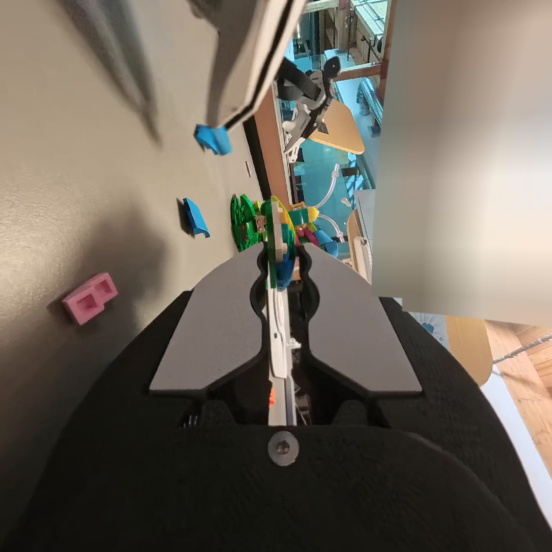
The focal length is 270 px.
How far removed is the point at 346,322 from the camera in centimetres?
8.2

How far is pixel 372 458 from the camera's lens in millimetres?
50

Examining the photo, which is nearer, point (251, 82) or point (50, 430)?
point (50, 430)

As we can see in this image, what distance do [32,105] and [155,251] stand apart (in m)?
0.061

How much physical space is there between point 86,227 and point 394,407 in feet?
0.326

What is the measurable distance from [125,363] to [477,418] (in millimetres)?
85

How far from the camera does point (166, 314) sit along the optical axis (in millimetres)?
87

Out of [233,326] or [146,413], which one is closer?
[146,413]

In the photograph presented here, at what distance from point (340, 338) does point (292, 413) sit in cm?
53.1

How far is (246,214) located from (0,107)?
0.222 meters

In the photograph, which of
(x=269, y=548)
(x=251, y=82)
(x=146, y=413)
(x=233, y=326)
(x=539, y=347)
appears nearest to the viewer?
(x=269, y=548)

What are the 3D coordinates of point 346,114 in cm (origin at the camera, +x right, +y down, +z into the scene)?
(27.9, -63.2, 99.8)

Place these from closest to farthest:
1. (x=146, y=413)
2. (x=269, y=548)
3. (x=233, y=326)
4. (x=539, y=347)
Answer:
(x=269, y=548) < (x=146, y=413) < (x=233, y=326) < (x=539, y=347)

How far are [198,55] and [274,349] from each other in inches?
13.91

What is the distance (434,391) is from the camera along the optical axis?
6.3cm

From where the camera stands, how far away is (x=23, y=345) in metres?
0.064

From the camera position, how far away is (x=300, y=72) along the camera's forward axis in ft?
1.423

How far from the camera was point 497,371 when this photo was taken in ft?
11.042

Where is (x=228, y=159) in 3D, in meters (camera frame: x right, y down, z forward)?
(-0.048, -0.121, 0.272)

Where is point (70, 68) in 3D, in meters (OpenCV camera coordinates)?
(-0.065, -0.066, 0.084)

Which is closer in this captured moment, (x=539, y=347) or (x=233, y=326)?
(x=233, y=326)

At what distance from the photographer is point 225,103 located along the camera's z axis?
12.2cm

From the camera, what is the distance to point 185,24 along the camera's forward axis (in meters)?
0.190
